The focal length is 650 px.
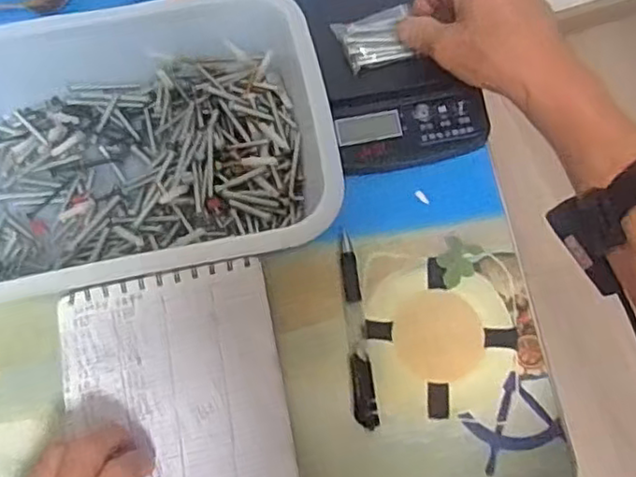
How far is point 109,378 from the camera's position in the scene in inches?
17.19

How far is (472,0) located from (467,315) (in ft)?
0.69

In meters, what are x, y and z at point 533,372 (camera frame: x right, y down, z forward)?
(0.145, 0.090, 0.429)

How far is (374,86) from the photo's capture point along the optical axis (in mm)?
493

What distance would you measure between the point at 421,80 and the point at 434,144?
0.163 ft

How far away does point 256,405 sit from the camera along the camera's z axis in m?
0.42

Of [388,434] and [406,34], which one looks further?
[406,34]

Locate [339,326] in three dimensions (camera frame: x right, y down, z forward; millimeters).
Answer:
(16, 62, 456)

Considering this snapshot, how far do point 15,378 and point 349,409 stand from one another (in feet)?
0.74

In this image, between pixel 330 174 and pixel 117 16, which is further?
pixel 117 16

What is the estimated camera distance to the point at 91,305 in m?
0.46

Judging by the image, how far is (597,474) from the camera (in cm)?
85.2

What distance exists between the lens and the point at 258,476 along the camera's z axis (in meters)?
0.41

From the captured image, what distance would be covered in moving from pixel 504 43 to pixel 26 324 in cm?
36.8

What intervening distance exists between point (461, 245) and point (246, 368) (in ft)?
0.58

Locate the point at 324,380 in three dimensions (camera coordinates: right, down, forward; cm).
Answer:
(0.4, 9.6, 43.6)

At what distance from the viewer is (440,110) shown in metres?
0.49

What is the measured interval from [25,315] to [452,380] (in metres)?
0.29

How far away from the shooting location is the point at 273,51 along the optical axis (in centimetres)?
49.6

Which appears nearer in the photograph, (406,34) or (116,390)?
(116,390)

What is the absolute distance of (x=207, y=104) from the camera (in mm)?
500
